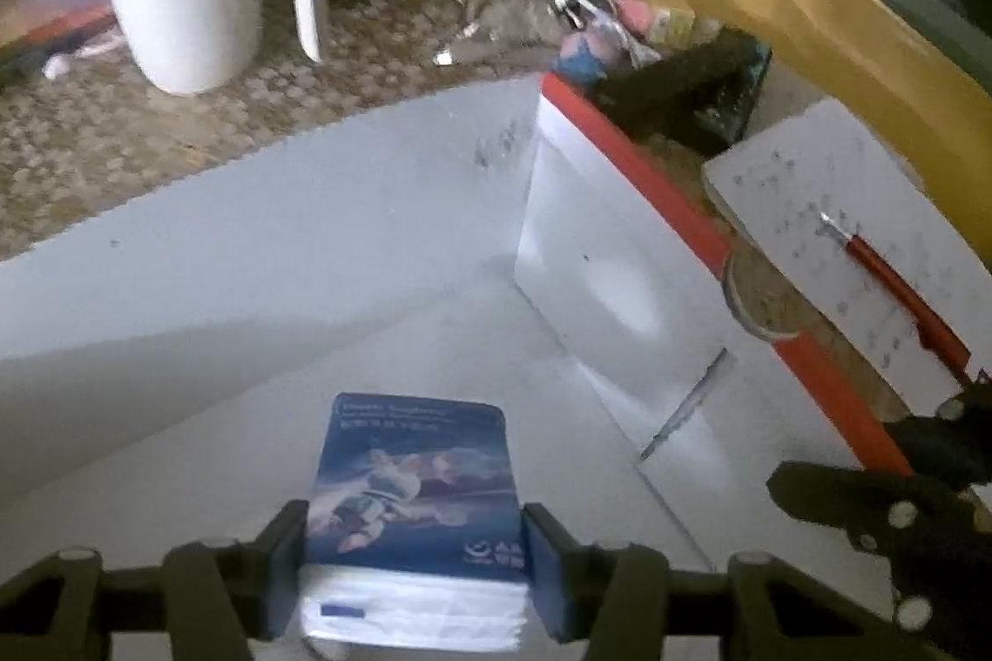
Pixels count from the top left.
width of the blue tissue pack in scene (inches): 1.8
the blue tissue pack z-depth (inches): 5.5
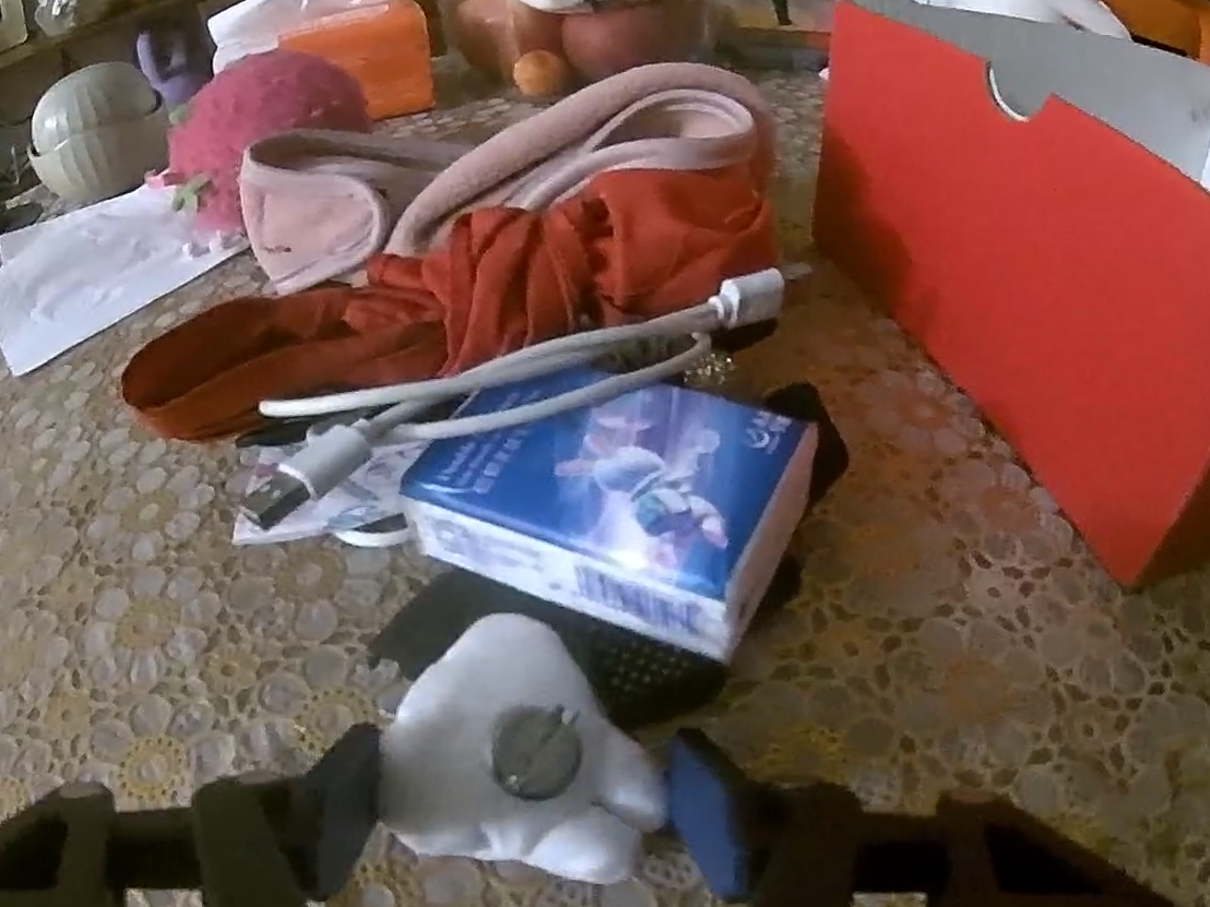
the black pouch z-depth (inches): 6.8
